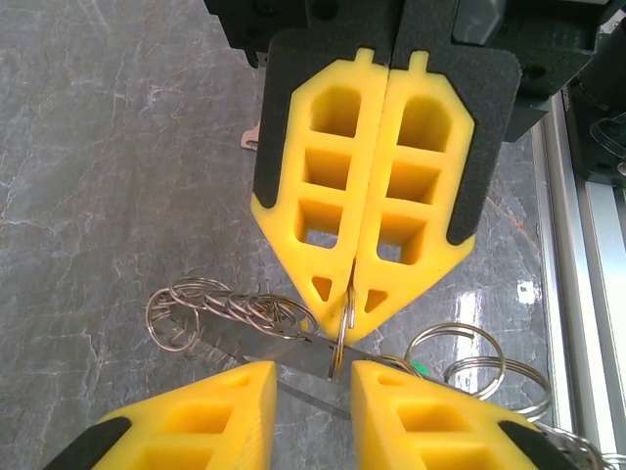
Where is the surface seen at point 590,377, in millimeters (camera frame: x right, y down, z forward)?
(175, 88, 237)

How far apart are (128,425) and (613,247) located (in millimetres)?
339

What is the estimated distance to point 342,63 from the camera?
3.13 inches

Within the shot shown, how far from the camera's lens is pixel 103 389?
0.221m

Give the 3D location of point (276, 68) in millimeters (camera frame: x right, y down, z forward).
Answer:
(-7, -36, 82)

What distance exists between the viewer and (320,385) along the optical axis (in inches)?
8.93

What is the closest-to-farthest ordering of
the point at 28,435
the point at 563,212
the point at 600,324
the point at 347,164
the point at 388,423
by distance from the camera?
the point at 388,423, the point at 347,164, the point at 28,435, the point at 600,324, the point at 563,212

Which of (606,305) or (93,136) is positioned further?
(93,136)

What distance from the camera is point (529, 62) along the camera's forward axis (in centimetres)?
10.3

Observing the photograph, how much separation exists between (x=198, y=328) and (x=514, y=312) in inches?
8.13

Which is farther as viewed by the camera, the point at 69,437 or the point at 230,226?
the point at 230,226

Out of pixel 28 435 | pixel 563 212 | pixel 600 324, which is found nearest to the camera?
pixel 28 435

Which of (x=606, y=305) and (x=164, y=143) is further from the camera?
(x=164, y=143)

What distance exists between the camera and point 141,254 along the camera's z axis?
263 mm

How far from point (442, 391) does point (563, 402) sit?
211 millimetres

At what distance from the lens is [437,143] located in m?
0.085

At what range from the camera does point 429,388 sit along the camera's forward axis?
75 millimetres

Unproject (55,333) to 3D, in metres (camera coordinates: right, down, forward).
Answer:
(-0.156, 0.060, 0.235)

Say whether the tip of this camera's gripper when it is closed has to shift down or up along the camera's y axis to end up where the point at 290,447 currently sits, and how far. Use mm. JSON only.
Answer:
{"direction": "down", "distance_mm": 82}

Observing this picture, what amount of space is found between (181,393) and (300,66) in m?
0.070

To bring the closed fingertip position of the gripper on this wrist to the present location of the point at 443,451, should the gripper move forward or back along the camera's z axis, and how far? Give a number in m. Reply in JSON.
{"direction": "back", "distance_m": 0.035}

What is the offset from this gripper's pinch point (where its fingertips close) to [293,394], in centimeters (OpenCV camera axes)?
(-1.0, 5.7, 13.0)

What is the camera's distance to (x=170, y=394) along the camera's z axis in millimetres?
74

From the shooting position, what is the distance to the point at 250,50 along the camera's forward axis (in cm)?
12.4

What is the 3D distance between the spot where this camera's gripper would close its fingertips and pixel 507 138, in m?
0.103

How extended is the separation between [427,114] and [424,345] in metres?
0.190

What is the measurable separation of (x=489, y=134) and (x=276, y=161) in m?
0.045
